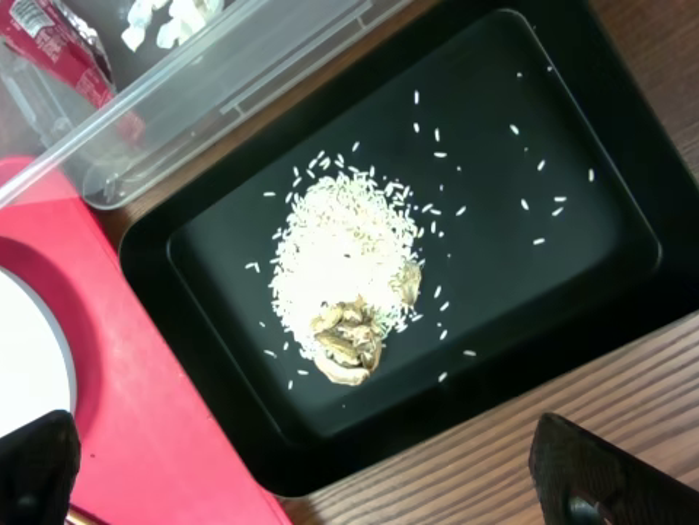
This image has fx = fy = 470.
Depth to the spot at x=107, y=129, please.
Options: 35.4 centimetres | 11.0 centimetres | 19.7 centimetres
19.7 centimetres
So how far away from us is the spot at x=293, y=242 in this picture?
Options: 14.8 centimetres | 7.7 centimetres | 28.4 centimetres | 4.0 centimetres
28.4 centimetres
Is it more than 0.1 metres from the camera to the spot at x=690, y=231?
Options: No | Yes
Yes
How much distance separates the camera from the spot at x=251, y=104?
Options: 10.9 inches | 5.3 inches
10.9 inches
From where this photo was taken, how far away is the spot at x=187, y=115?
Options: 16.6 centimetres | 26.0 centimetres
26.0 centimetres
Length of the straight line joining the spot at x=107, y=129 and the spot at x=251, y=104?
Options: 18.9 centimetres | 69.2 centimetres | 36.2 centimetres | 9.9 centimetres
9.9 centimetres
